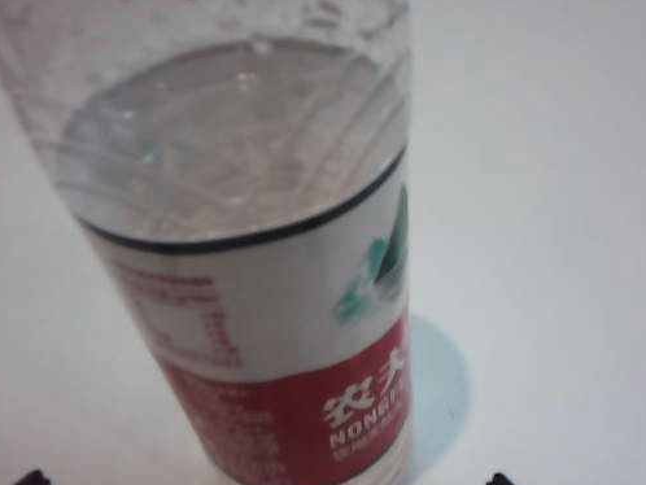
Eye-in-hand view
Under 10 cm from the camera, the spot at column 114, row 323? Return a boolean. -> False
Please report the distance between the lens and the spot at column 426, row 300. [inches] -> 9.3 in.
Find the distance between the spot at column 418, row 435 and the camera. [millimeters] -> 197 mm.
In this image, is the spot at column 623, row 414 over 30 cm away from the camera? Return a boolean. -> False
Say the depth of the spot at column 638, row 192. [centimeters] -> 26.6 cm.
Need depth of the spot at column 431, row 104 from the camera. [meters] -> 0.334 m.
